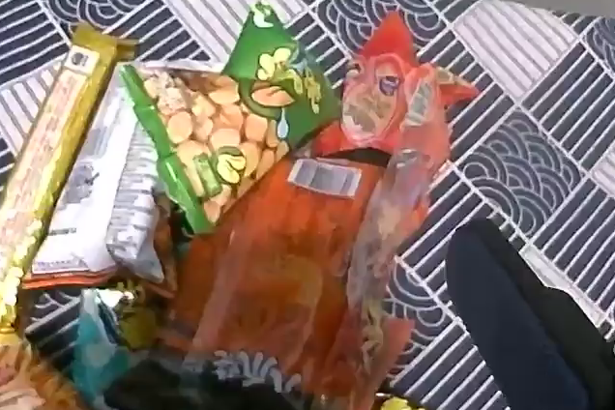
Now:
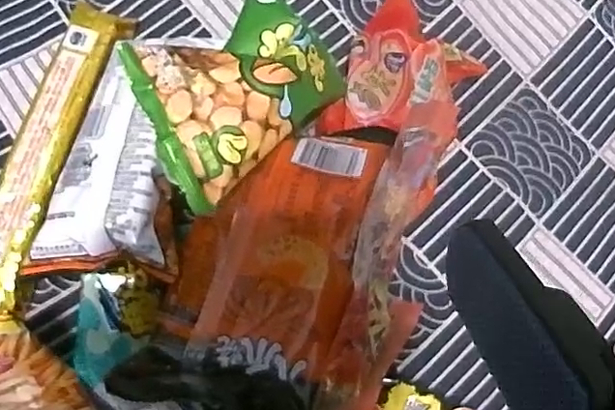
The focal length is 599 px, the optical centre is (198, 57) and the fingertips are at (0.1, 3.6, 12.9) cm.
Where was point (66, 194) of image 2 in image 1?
[67, 211]
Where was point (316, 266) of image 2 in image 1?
[311, 282]
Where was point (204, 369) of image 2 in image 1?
[202, 382]
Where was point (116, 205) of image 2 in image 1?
[117, 222]
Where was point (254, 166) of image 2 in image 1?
[252, 186]
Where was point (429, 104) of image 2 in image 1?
[422, 127]
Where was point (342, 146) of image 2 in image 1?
[337, 167]
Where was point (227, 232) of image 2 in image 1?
[225, 250]
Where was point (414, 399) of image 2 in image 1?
out of view
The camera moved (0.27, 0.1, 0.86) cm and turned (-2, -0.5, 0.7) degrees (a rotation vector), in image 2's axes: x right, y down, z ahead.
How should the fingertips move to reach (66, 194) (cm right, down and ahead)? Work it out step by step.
In image 1: (67, 211)
Lens distortion: small
Without the rotation = (67, 211) rotated by (2, 0.5, -0.7) degrees = (75, 190)
Parallax in x = 75 - 66 = 9 px, too small to triangulate
Depth ~ 28.0 cm
Right of the camera ~ -6.4 cm
Down from the camera ~ 6.7 cm
From the fingertips = (right, down, depth) - fingertips = (-6.4, 6.7, 28.0) - (0.1, 3.6, 12.9) = (-6.5, 3.1, 15.1) cm
If I closed now, would that point be between the fingertips? no
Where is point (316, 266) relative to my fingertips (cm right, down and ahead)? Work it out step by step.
In image 1: (311, 282)
Lens distortion: too large to triangulate
Depth ~ 23.5 cm
Right of the camera ~ 4.9 cm
Down from the camera ~ 8.7 cm
From the fingertips = (right, down, depth) - fingertips = (4.9, 8.7, 23.5) - (0.1, 3.6, 12.9) = (4.8, 5.1, 10.6) cm
If I closed now, would that point be between the fingertips? no
